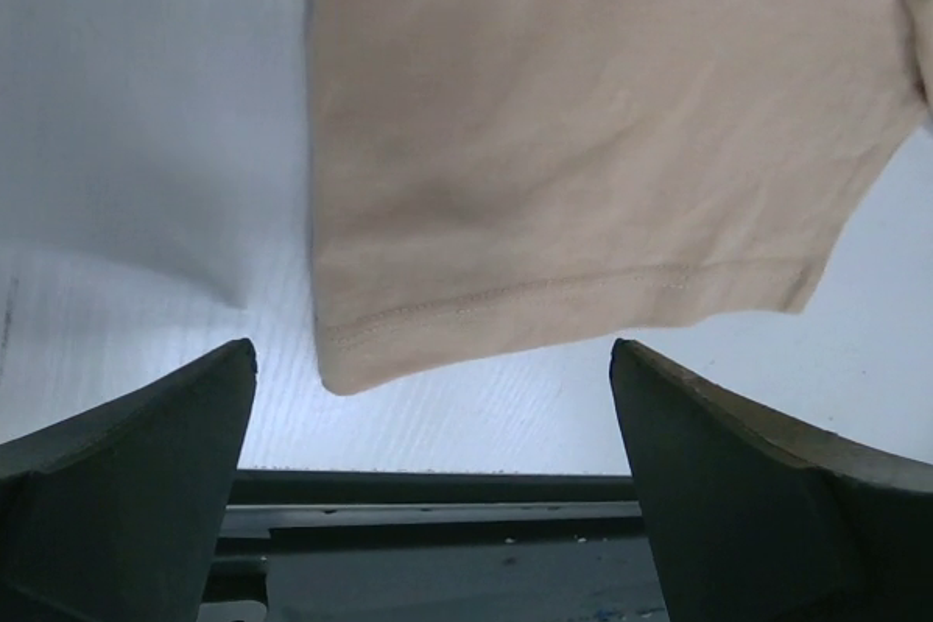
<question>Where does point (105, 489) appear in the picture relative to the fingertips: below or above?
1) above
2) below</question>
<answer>2</answer>
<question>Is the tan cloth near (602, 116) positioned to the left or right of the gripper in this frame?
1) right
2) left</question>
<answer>1</answer>
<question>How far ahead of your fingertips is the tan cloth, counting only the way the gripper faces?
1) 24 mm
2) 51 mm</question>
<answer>2</answer>
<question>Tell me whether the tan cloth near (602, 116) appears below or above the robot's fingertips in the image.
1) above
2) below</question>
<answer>1</answer>
